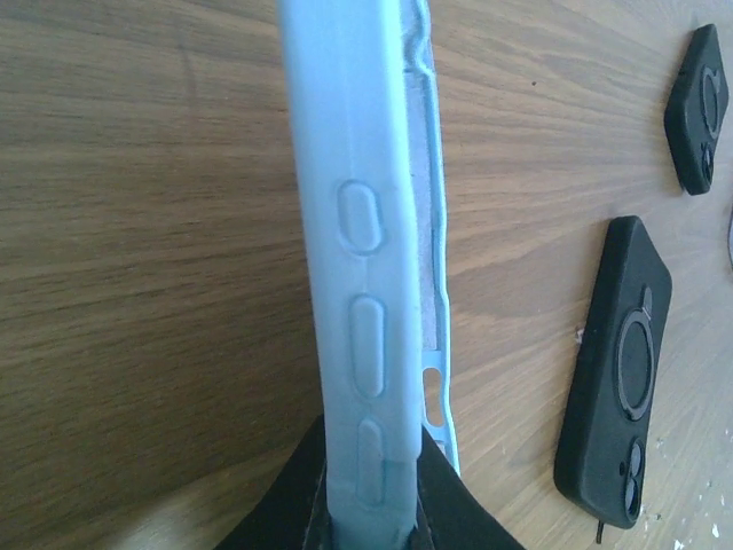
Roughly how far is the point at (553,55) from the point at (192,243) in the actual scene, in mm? 188 mm
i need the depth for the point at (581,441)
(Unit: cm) 19.2 cm
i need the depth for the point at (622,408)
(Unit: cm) 21.6 cm
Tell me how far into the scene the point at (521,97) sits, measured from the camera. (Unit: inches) 7.2 in
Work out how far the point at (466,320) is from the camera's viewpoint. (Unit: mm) 155 mm
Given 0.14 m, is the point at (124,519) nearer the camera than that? Yep
